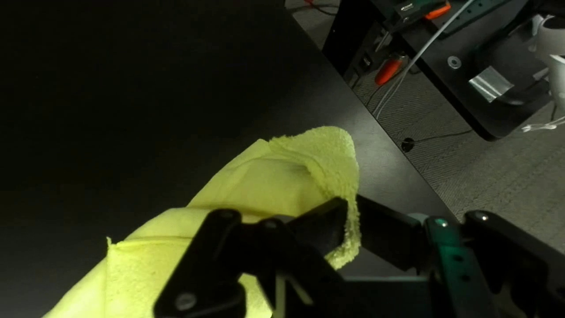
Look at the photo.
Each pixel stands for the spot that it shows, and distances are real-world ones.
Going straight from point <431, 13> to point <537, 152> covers one hundred thirty-five centimetres.
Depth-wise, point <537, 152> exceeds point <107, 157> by one hundred eight centimetres.
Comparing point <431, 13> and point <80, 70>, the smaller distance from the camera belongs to point <80, 70>.
